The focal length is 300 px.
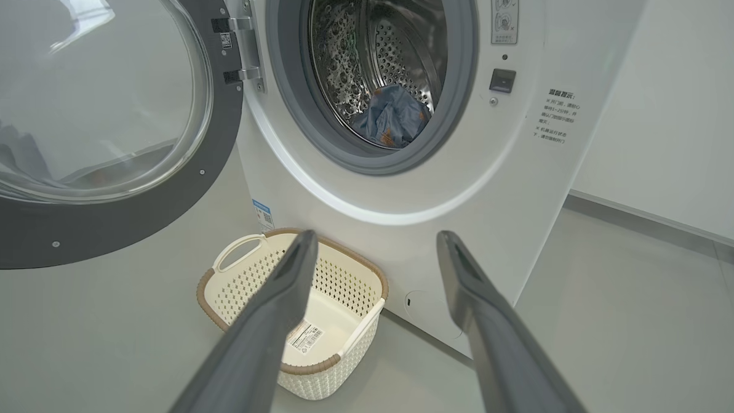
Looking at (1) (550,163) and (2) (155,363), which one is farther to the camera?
(2) (155,363)

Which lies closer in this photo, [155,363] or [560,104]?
[560,104]

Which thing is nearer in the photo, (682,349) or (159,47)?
(159,47)

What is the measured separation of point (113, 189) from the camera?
419 mm

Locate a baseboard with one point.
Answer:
(648,222)

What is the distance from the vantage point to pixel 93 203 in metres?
0.393

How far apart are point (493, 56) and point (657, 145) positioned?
0.746 metres

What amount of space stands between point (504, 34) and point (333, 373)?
48.0 cm

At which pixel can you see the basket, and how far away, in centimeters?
[242,287], 59.6 centimeters

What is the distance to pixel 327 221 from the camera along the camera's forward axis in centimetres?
58.5

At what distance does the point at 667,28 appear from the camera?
0.663 meters

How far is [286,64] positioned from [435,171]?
1.017 feet

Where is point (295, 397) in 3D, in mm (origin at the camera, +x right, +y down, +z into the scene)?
(-126, 335, 491)

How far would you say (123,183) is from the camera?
0.430 meters

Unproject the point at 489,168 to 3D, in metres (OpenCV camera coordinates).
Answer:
(0.150, -0.046, 0.370)

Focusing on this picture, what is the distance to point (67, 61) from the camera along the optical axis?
34.8 cm

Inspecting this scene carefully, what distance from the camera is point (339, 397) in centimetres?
49.3

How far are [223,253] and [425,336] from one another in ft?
1.418

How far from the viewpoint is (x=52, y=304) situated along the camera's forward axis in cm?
61.9
